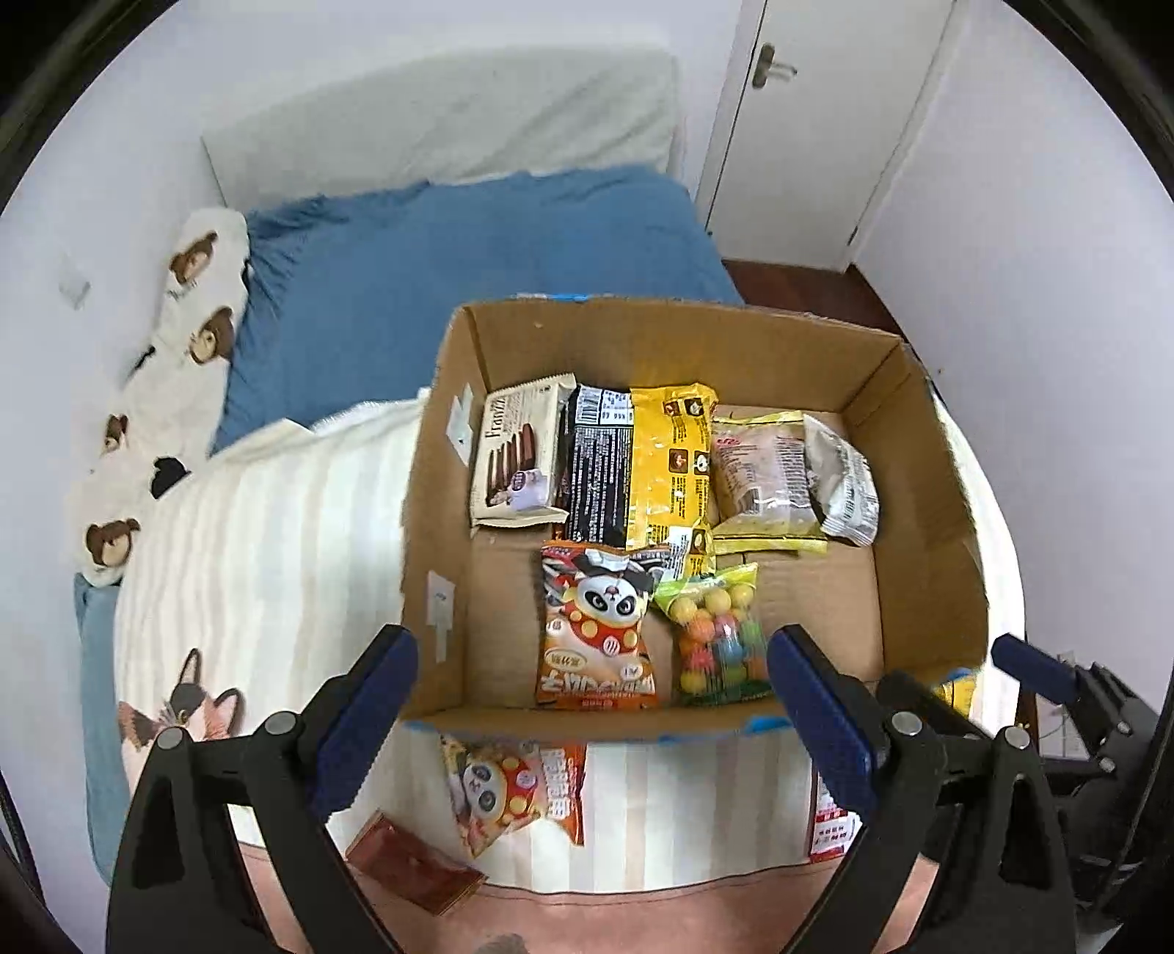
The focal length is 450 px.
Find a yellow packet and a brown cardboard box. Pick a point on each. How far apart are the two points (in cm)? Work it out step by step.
Yellow packet: pixel (670, 419), depth ≈ 31.2 cm
Brown cardboard box: pixel (899, 604), depth ≈ 26.6 cm
Difference in the image plane ≈ 21.5 cm
Depth difference = 31.2 − 26.6 = 4.6 cm
Straight-line distance = √(difference in the image plane² + depth difference²) = √(21.5² + 4.6²) = 22.0 cm
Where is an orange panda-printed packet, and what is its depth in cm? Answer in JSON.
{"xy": [593, 664], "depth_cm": 26.3}
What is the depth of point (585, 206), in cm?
97.3
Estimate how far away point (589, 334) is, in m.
0.29
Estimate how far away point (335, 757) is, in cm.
6.3
